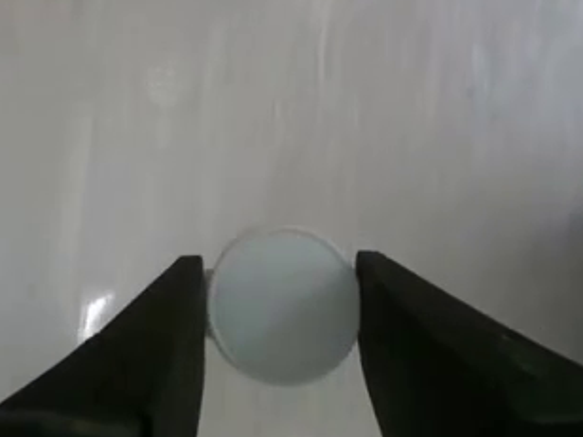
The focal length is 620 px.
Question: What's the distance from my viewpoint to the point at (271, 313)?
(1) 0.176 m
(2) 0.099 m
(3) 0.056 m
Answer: (2)

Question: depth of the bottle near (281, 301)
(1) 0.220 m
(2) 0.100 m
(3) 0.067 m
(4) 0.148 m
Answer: (2)

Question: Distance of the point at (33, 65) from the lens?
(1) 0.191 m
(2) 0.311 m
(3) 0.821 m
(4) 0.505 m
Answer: (1)

